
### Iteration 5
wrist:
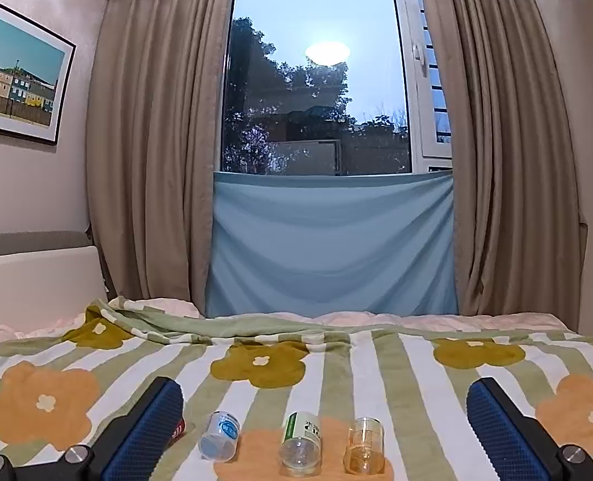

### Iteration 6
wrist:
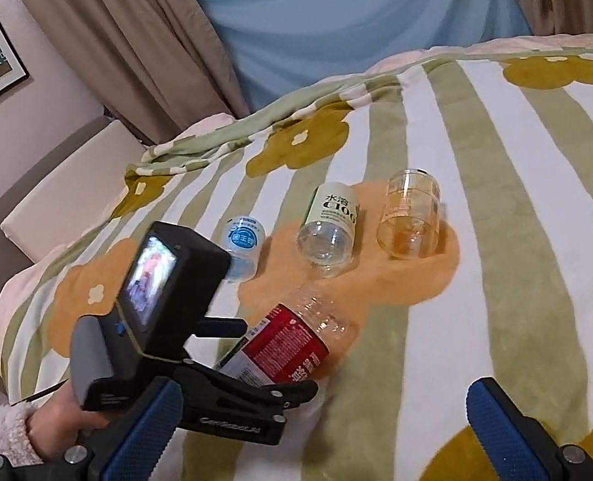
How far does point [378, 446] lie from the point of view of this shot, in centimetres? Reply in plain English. That's 19.5 centimeters.
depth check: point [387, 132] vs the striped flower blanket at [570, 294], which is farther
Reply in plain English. Point [387, 132].
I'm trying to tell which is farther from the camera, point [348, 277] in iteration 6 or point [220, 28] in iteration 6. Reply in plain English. Farther: point [220, 28] in iteration 6
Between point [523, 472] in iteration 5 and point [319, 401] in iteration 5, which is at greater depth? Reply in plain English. Point [319, 401] in iteration 5 is further.
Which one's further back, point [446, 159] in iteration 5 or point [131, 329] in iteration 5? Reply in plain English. Point [446, 159] in iteration 5 is deeper.
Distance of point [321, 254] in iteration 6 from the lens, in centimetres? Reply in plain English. 37.1 centimeters from the camera.
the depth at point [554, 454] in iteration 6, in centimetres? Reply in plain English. That's 5.3 centimeters.
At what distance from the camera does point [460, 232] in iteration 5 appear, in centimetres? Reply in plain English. 122.9 centimeters or so.
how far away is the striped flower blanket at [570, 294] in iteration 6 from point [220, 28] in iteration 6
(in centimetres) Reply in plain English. About 134.8 centimeters, straight-line.
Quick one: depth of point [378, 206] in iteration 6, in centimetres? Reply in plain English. I'd say 42.2 centimeters.
